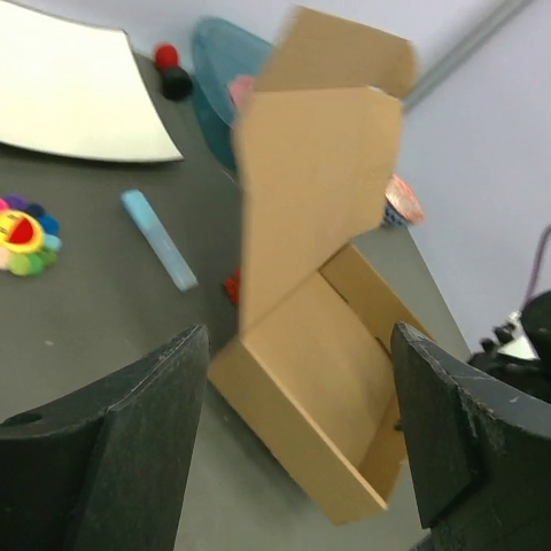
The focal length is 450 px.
If the camera rolled a half turn around its lens axis, which side of the image would the sunflower toy be on, left or right?
[A] left
[B] right

[B]

Is the gripper's left side, from the camera's view, the side facing the sunflower toy?
[A] no
[B] yes

[B]

